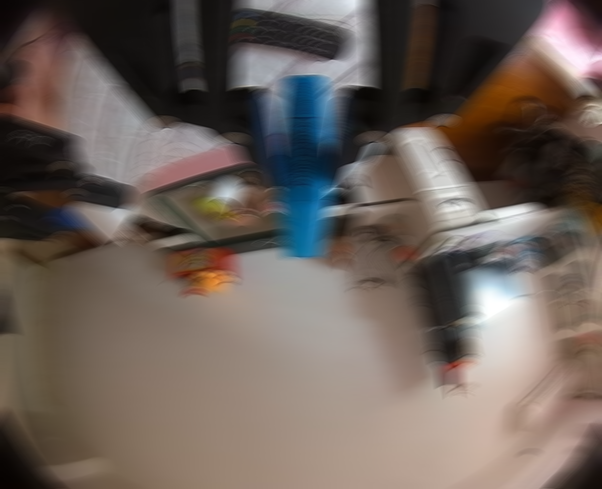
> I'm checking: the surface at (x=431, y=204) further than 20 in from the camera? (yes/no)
yes
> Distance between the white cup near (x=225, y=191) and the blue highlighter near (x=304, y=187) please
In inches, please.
11.9 in
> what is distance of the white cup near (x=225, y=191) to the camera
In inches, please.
14.4 in
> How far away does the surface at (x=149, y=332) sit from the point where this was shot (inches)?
51.9 in
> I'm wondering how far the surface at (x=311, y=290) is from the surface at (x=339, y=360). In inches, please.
17.8 in
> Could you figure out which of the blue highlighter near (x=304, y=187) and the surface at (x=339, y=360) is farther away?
the surface at (x=339, y=360)
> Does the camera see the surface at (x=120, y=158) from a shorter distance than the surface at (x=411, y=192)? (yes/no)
yes
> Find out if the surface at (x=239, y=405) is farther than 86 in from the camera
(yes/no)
no
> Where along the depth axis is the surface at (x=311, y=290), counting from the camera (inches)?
53.8 in
